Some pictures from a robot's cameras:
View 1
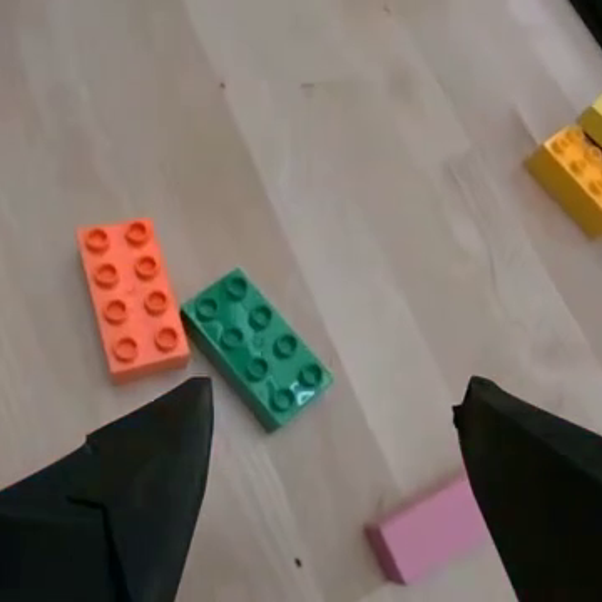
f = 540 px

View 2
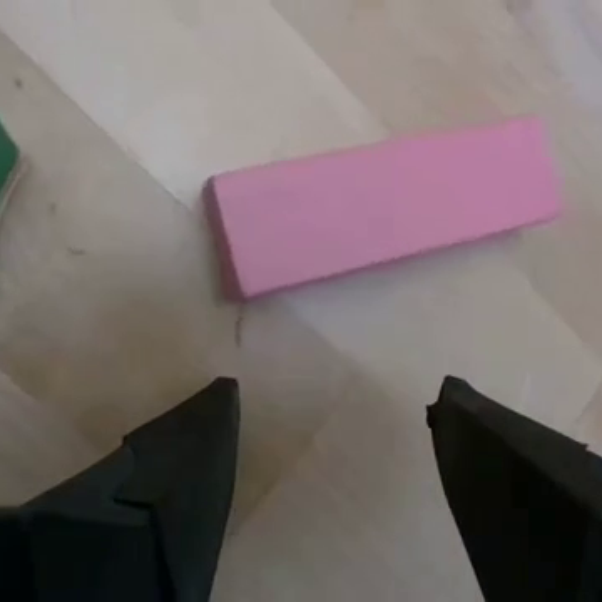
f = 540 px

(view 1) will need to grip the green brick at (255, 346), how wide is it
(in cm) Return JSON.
{"estimate_cm": 3.4}
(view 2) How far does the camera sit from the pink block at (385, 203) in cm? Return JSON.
{"estimate_cm": 10.9}
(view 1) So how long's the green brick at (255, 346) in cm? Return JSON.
{"estimate_cm": 6.4}
